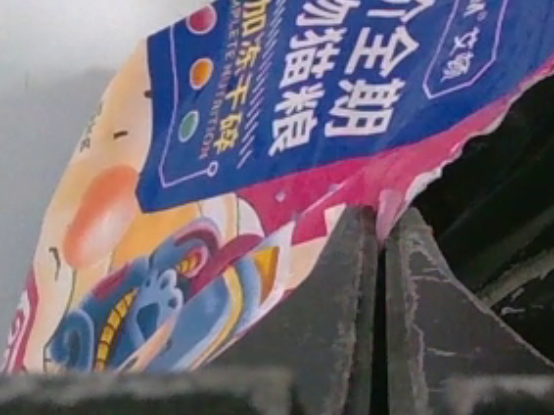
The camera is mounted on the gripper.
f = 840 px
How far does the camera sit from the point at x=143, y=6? It's roughly 48.0 centimeters from the lens.
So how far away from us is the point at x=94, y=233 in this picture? That's 30.7 centimeters.
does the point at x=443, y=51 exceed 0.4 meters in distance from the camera Nope
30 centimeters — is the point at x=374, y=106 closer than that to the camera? Yep
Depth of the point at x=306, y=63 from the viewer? Roughly 25.0 centimeters.
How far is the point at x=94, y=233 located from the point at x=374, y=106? Approximately 12.8 centimeters.
